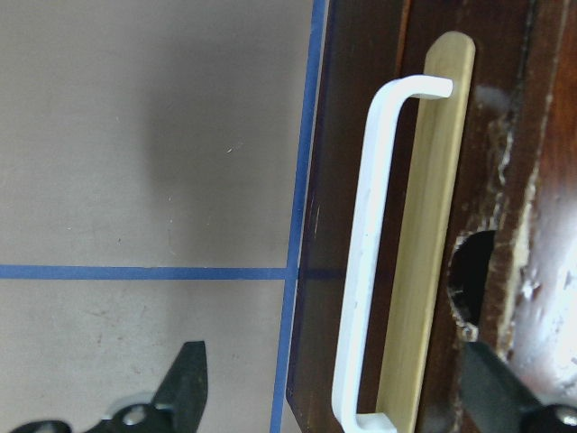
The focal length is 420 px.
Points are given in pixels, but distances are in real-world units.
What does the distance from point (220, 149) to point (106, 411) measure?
0.732 ft

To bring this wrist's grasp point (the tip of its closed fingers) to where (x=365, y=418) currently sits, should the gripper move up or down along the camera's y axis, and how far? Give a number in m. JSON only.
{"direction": "down", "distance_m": 0.058}

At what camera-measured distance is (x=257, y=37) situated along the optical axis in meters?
0.311

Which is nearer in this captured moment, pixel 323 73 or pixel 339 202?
pixel 339 202

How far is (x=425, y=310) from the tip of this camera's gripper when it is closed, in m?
0.048

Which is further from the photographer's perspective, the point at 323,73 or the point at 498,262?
the point at 323,73

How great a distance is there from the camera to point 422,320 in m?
0.180

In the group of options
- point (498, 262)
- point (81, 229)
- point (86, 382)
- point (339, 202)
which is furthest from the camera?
point (86, 382)

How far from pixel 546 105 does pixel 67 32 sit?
0.935 feet

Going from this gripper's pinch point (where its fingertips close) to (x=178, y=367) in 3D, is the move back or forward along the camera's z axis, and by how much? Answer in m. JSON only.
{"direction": "back", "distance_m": 0.038}

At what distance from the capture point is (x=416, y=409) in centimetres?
18.6

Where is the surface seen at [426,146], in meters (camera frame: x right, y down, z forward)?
(0.056, -0.030, 0.182)

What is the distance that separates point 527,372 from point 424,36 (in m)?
0.149

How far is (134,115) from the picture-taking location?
298 millimetres

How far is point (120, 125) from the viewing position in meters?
0.297

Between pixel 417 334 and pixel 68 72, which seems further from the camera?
pixel 68 72

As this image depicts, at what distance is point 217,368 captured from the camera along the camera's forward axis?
351 millimetres

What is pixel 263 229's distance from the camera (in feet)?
1.114

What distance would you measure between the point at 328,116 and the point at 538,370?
0.680ft

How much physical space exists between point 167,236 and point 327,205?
124 millimetres

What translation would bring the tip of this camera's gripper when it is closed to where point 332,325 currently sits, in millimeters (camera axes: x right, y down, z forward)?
(13, 35, 124)

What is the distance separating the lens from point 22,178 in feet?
0.941

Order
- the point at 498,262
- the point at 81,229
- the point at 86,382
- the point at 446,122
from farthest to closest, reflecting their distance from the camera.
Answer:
the point at 86,382, the point at 81,229, the point at 446,122, the point at 498,262

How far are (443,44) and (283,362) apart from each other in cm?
28.0

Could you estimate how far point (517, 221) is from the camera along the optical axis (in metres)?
0.142

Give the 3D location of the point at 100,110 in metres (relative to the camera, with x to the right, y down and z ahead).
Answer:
(-0.135, -0.073, 0.292)

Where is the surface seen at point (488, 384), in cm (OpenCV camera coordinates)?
(5.5, 4.8, 12.0)
